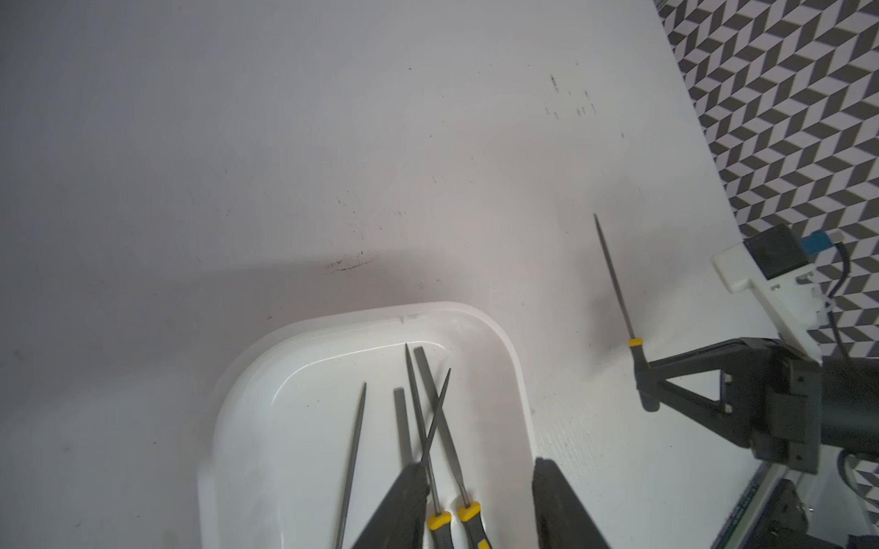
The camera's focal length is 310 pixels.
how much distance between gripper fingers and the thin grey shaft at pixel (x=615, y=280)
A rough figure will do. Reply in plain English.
Right now, the thin grey shaft at pixel (x=615, y=280) is 34 centimeters from the gripper tips.
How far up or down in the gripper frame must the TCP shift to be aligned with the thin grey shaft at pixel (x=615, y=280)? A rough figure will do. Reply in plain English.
The gripper's vertical error to the thin grey shaft at pixel (x=615, y=280), expressed in its own frame, is 7 centimeters down.
